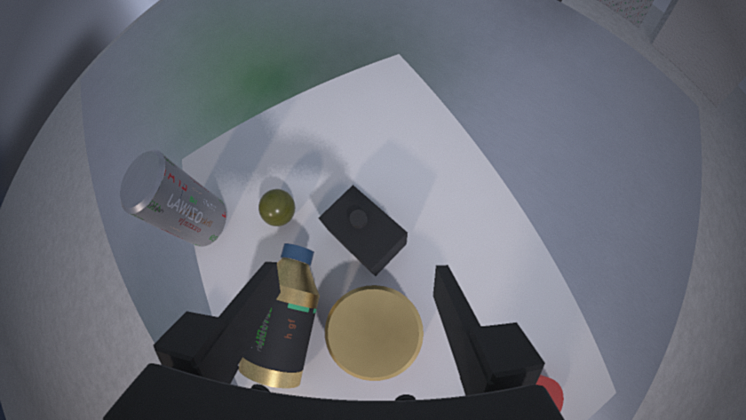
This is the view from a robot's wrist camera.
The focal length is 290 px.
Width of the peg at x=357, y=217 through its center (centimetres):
1.5 centimetres
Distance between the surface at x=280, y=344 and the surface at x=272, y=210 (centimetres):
12.8 centimetres
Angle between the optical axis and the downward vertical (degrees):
21°
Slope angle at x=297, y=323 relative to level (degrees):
52°
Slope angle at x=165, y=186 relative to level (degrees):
90°
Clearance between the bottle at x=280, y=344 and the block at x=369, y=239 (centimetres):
2.4 centimetres
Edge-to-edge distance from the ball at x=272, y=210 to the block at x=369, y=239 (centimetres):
3.7 centimetres
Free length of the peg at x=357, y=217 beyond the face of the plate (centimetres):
0.8 centimetres
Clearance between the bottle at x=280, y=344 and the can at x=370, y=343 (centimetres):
1.2 centimetres
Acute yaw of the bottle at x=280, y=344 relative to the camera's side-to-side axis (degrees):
78°
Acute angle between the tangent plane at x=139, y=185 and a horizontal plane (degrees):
0°
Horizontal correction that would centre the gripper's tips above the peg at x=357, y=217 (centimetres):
6.6 centimetres
